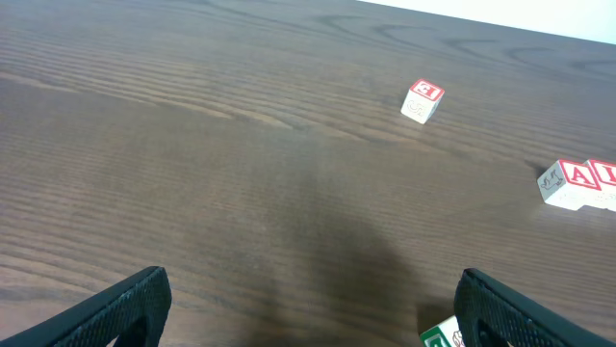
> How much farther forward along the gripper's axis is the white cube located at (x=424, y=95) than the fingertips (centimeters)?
Close to 25.4 centimeters.
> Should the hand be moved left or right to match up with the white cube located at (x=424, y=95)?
I'm going with right.
